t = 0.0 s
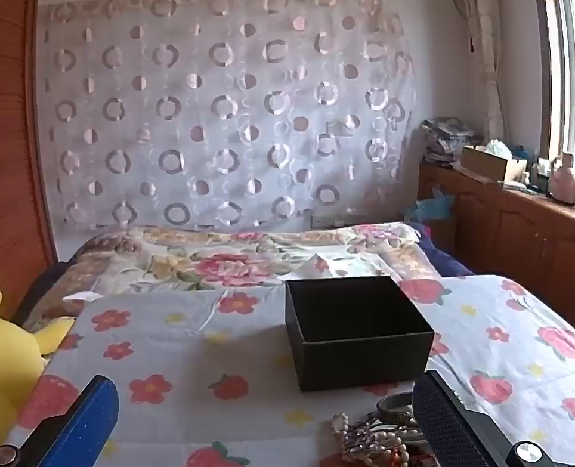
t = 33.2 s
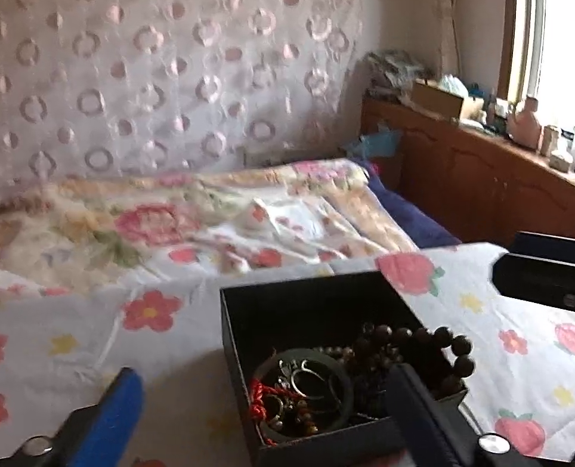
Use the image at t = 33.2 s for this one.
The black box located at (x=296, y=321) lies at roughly 27 cm from the camera.
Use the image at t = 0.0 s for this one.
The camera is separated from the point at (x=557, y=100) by 158 cm.
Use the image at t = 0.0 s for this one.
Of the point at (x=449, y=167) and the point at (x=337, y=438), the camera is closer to the point at (x=337, y=438).
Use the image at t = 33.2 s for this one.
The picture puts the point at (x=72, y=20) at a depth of 140 cm.
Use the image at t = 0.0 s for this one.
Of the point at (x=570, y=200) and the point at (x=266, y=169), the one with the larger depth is the point at (x=266, y=169).
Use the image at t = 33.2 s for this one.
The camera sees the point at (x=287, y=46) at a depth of 188 cm.
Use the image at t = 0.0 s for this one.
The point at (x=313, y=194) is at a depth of 231 cm.
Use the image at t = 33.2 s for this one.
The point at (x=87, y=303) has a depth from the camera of 31 cm.
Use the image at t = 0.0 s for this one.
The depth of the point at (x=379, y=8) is 199 cm.
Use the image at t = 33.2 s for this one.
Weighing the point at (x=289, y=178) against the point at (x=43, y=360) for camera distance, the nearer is the point at (x=43, y=360).
